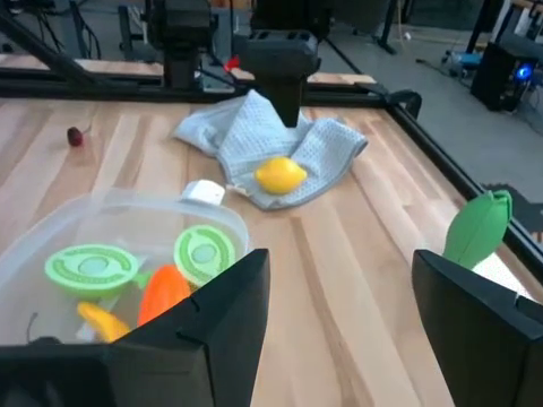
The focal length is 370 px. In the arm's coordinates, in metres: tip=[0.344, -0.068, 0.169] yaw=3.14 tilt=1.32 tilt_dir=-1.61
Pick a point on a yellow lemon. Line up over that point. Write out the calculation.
Yellow lemon: pixel (281, 175)
Going straight down, the gripper lands: below the image
Gap right in the image ≈ -0.031 m
Gap up in the image ≈ 0.286 m
Image right, in the arm's axes = (cos(yaw), sin(yaw)) = (cos(3.14), sin(3.14)) = (-1.000, 0.002)
Image up, in the arm's axes = (-sin(yaw), cos(yaw)) = (-0.002, -1.000)
Move = gap right × image right + gap up × image up = -0.031 × (-1.000, 0.002) + 0.286 × (-0.002, -1.000) = (0.030, -0.286) m
Goal = tip + move = (0.344, -0.068) + (0.030, -0.286) = (0.374, -0.354) m
Distance to move = √(0.030² + (-0.286)²) = 0.288 m
Already lined up (within 0.02 m)? 0.288 ≥ 0.02, so no
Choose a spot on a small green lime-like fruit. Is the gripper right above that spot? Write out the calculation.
Small green lime-like fruit: pixel (89, 269)
Going straight down, the gripper lands: below the image
Gap right in the image ≈ -0.165 m
Gap up in the image ≈ 0.122 m
Image right, in the arm's axes = (cos(yaw), sin(yaw)) = (cos(3.14), sin(3.14)) = (-1.000, 0.002)
Image up, in the arm's axes = (-sin(yaw), cos(yaw)) = (-0.002, -1.000)
Move = gap right × image right + gap up × image up = -0.165 × (-1.000, 0.002) + 0.122 × (-0.002, -1.000) = (0.165, -0.122) m
Goal = tip + move = (0.344, -0.068) + (0.165, -0.122) = (0.509, -0.190) m
Distance to move = √(0.165² + (-0.122)²) = 0.205 m
Lined up (within 0.02 m)? 0.205 ≥ 0.02, so no
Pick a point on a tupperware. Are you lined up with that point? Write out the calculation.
Tupperware: pixel (19, 309)
Going straight down, the gripper lands: below the image
Gap right in the image ≈ -0.195 m
Gap up in the image ≈ 0.085 m
Image right, in the arm's axes = (cos(yaw), sin(yaw)) = (cos(3.14), sin(3.14)) = (-1.000, 0.002)
Image up, in the arm's axes = (-sin(yaw), cos(yaw)) = (-0.002, -1.000)
Move = gap right × image right + gap up × image up = -0.195 × (-1.000, 0.002) + 0.085 × (-0.002, -1.000) = (0.195, -0.085) m
Goal = tip + move = (0.344, -0.068) + (0.195, -0.085) = (0.539, -0.153) m
Distance to move = √(0.195² + (-0.085)²) = 0.213 m
Lined up (within 0.02 m)? 0.213 ≥ 0.02, so no
